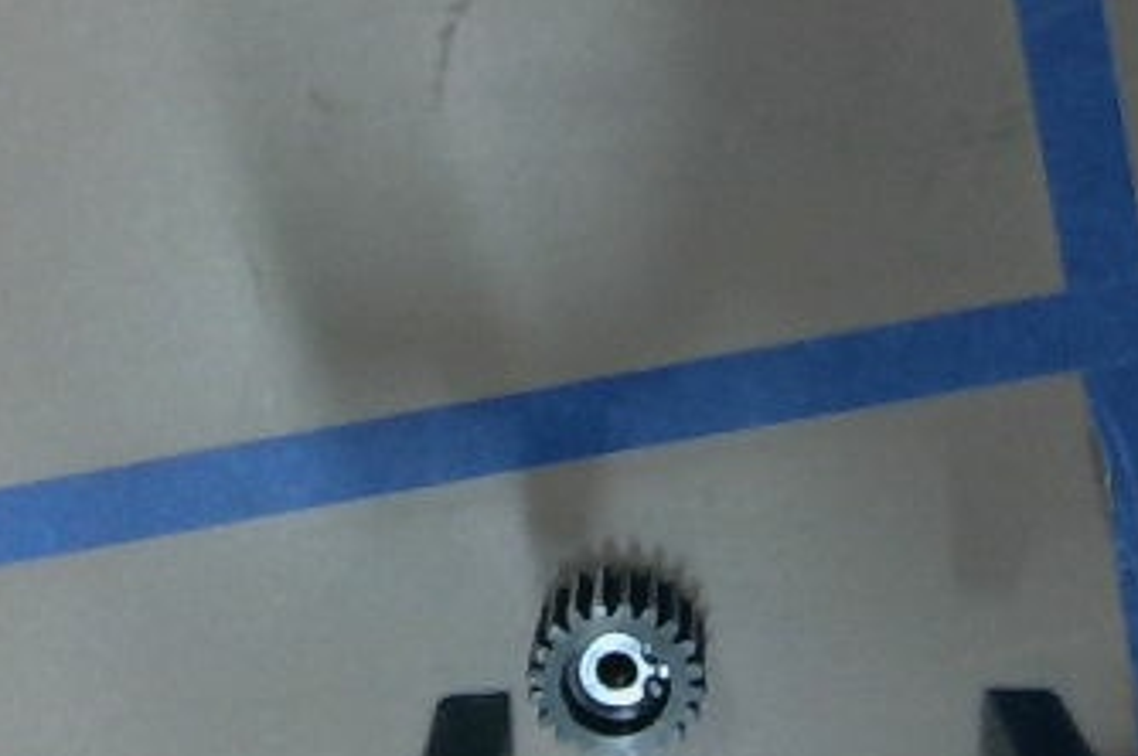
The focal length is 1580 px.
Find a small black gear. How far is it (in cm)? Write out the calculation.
Location: (618, 652)
Endpoints: (529, 664), (703, 664)
Size in pixels = 703 - 529 = 174 px
Real size ≈ 2.2 cm
Depth = focal length × real size / size in pixels = 1580 × 2.2 / 174 = 20.0 cm
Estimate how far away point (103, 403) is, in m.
0.197
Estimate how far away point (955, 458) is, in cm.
19.5
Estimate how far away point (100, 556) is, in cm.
20.1
